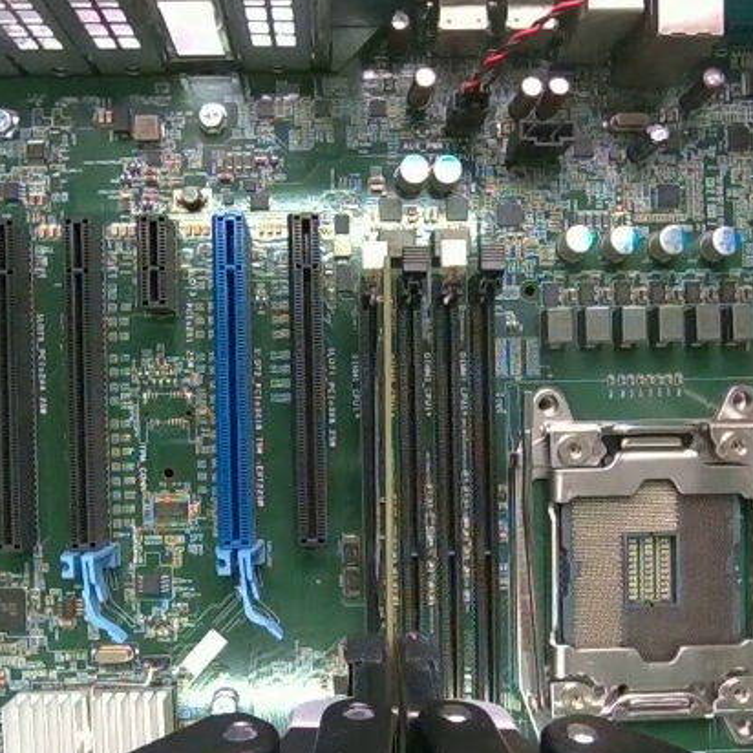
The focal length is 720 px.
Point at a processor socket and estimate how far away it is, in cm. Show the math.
Position in the image: (655, 556)
Edges: (649, 423), (653, 719)
Apparent size = sqrt((653 - 649)**2 + (719 - 423)**2) = 296 px
Actual size ~ 8.4 cm
Depth = focal length * actual size / apparent size = 720 * 8.4 / 296 = 20.4 cm
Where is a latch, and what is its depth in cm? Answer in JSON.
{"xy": [377, 254], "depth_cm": 18.4}
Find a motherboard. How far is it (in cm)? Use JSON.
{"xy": [156, 463], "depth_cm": 20.3}
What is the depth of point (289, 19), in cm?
17.7
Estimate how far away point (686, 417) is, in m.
0.205
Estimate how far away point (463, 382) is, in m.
0.203
